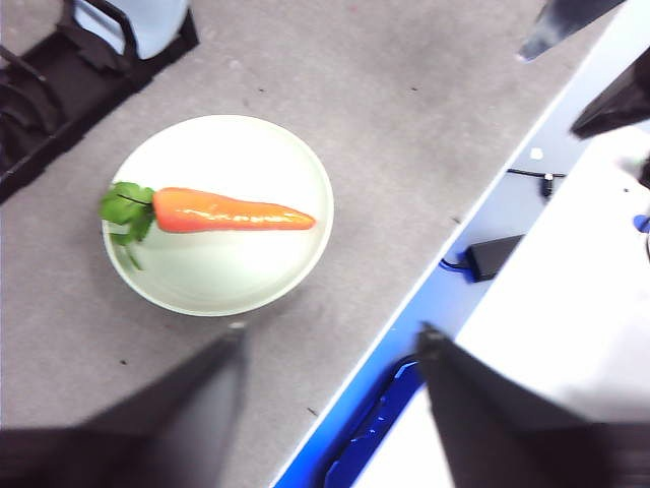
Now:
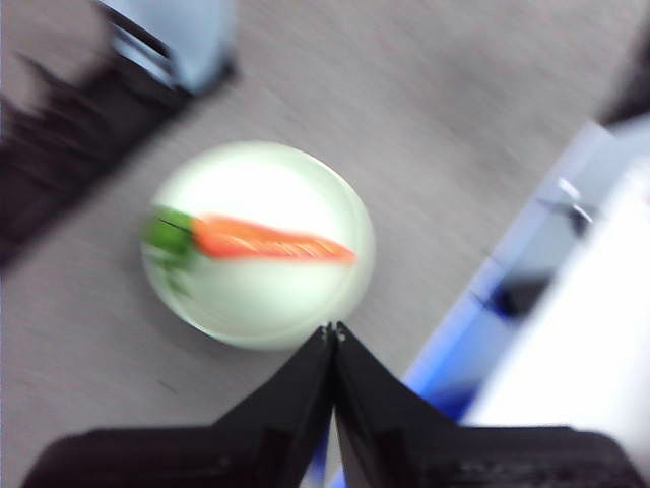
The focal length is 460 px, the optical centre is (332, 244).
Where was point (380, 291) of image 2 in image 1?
[346, 261]
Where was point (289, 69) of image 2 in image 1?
[251, 35]
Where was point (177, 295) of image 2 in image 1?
[132, 270]
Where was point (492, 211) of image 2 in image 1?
[460, 178]
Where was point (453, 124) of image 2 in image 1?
[421, 90]
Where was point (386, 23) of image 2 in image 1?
out of view
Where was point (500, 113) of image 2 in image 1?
[469, 78]
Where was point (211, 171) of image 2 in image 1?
[168, 140]
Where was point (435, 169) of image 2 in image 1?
[402, 136]
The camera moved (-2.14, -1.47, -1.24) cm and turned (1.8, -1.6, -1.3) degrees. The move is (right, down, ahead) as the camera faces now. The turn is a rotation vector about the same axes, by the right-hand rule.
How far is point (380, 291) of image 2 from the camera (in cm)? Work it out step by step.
Same point in image 1: (346, 261)
Lens distortion: small
Corrected for the turn = (346, 261) rotated by (-1.8, 1.6, 1.3) degrees = (358, 276)
Parallax in x = 358 - 380 = -22 px
Pixels from centre = 358 - 332 = 26 px
Depth = (focal length · move right - pixels from centre · move ahead) / parallax = (460 · (-2.14) - 26 · (-1.24)) / (-22) = (-984.4 - (-32.24)) / (-22) = -952.16 / (-22) = 43.3 cm
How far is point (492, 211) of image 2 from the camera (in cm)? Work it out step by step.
Same point in image 1: (460, 178)
Lens distortion: small
Corrected for the turn = (460, 178) rotated by (-1.8, 1.6, 1.3) degrees = (475, 195)
Parallax in x = 475 - 492 = -17 px
Pixels from centre = 475 - 332 = 143 px
Depth = (focal length · move right - pixels from centre · move ahead) / parallax = (460 · (-2.14) - 143 · (-1.24)) / (-17) = (-984.4 - (-177.32)) / (-17) = -807.08 / (-17) = 47.5 cm
